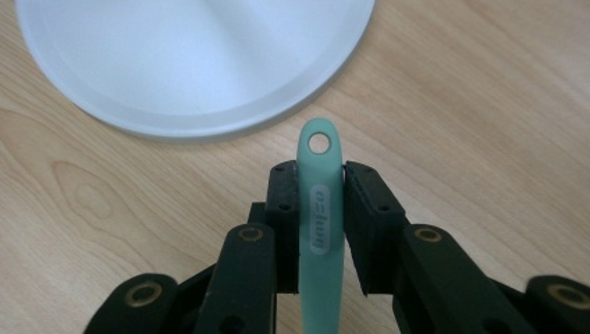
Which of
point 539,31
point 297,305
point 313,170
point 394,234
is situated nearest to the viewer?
point 394,234

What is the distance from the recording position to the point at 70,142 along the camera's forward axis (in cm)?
16.8

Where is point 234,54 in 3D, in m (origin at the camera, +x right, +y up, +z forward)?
(-0.033, 0.061, 0.165)

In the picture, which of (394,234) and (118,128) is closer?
(394,234)

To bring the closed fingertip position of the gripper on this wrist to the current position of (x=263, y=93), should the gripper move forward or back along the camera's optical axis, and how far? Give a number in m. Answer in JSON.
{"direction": "forward", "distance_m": 0.049}

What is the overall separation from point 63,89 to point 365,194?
17.2cm

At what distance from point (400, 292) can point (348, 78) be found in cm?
12.8

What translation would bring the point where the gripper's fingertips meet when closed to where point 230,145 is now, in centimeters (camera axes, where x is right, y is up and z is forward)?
(-4.4, 1.8, 5.4)

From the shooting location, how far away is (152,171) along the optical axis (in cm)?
16.5

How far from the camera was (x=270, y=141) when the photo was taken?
0.547 feet

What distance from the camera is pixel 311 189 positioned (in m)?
0.10

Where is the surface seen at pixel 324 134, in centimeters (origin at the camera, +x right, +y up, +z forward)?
(1.0, 1.1, 10.2)

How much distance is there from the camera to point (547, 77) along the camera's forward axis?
169 millimetres

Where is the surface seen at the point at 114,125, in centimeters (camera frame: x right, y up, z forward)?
(-9.6, 2.2, 16.1)

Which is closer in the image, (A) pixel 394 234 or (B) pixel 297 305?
(A) pixel 394 234

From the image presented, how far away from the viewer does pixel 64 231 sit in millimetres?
159

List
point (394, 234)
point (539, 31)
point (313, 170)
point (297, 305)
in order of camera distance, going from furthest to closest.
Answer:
point (539, 31), point (297, 305), point (313, 170), point (394, 234)

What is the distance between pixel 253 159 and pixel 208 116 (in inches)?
1.30

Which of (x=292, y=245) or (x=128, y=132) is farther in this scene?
(x=128, y=132)

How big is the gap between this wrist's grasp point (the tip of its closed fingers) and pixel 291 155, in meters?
0.06

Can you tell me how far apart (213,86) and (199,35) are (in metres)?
0.03

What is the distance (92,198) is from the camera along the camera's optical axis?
162 mm

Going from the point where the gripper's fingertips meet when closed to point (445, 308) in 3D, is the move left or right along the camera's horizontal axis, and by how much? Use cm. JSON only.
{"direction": "right", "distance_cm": 1.7}

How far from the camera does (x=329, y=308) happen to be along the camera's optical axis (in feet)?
0.37

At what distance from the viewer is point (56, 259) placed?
156mm

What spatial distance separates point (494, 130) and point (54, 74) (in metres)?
0.24
